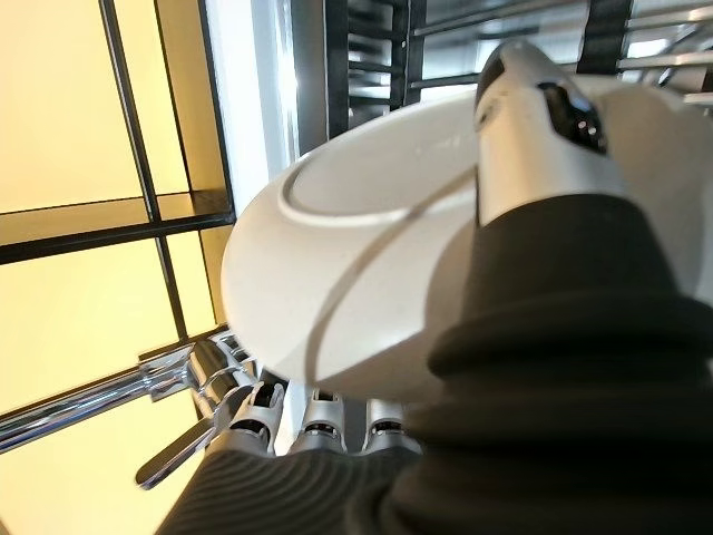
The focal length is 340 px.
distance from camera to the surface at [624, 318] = 5 centimeters
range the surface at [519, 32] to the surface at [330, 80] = 11 centimeters
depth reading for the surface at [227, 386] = 27 centimeters
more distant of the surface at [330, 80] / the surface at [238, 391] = the surface at [238, 391]
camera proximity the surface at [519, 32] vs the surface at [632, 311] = the surface at [632, 311]
